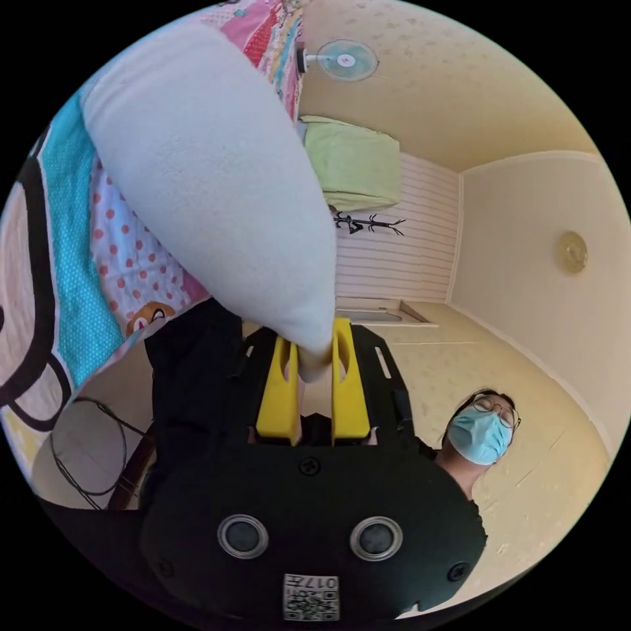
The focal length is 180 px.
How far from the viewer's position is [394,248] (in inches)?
85.96

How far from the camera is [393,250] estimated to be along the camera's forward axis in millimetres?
2196

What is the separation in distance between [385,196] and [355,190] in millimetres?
356

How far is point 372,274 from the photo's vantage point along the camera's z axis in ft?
7.73

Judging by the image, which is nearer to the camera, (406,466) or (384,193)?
(406,466)

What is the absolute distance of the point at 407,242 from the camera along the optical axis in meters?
2.14

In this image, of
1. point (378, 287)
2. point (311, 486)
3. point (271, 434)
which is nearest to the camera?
point (311, 486)

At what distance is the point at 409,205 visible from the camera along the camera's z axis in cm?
190.3

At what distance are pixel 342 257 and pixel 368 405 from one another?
7.700 ft

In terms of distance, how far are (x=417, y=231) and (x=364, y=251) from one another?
2.576 feet

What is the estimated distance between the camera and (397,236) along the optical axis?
2112mm

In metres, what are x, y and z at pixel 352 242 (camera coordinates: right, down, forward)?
(0.431, -1.002, 2.155)

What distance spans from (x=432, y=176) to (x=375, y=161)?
0.94 meters

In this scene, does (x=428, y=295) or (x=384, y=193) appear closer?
(x=384, y=193)

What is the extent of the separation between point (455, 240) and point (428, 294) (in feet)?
3.05

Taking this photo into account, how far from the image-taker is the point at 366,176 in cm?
155.4

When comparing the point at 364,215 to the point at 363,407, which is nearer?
the point at 363,407

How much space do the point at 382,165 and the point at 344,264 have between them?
1289mm

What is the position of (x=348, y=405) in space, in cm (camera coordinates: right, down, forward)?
(1.3, 3.4, 7.1)

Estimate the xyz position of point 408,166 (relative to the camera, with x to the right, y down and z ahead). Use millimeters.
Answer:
(1136, -1957, 1657)

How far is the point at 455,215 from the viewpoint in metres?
1.94

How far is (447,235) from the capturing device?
206.8 centimetres

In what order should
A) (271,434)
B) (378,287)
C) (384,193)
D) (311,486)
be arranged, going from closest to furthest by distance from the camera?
1. (311,486)
2. (271,434)
3. (384,193)
4. (378,287)
